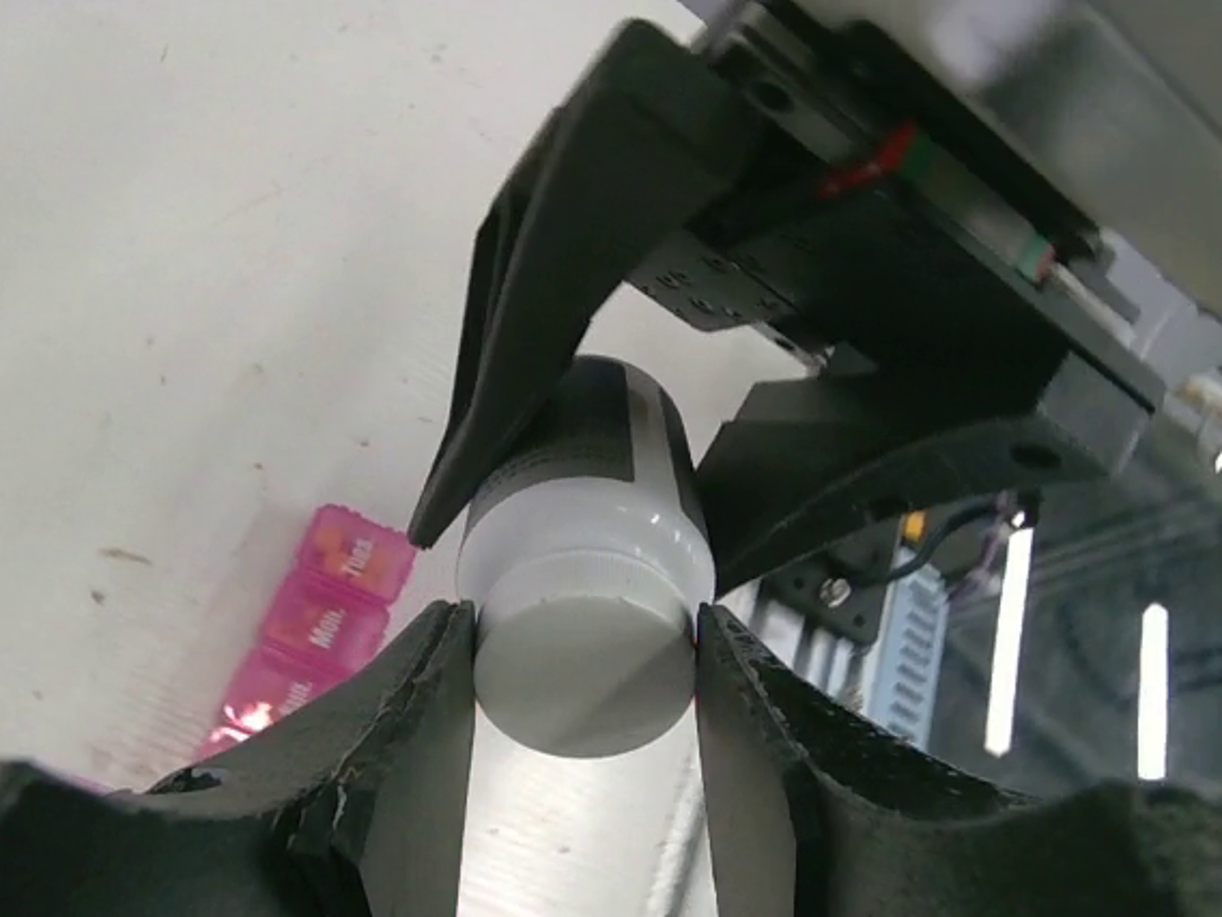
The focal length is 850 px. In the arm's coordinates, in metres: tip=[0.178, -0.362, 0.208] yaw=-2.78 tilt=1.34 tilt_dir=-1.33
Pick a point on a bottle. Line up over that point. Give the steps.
Bottle: at (584, 558)
Spot straight below the gripper: (588, 620)
Offset right in the image ≈ -0.006 m
Offset up in the image ≈ 0.008 m
Image right, in the arm's axes = (cos(yaw), sin(yaw)) = (cos(-2.78), sin(-2.78)) = (-0.935, -0.354)
Image up, in the arm's axes = (-sin(yaw), cos(yaw)) = (0.354, -0.935)
Move = offset right × image right + offset up × image up = -0.006 × (-0.935, -0.354) + 0.008 × (0.354, -0.935) = (0.008, -0.005) m
New position = tip + move = (0.178, -0.362) + (0.008, -0.005) = (0.186, -0.367) m
Length of the move = √(0.008² + (-0.005)²) = 0.009 m
Lined up before the move (within 0.02 m)? 0.009 < 0.02, so yes
